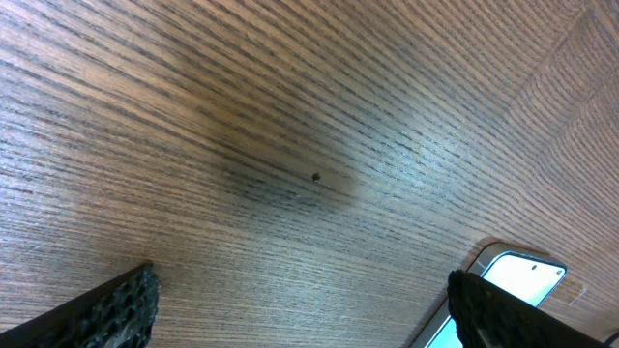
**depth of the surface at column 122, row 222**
8.7 centimeters

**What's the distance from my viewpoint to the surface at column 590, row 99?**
13.0 centimeters

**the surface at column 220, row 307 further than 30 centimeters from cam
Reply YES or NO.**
NO

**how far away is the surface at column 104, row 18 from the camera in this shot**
6.6 centimeters

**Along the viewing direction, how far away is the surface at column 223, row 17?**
7.3 centimeters

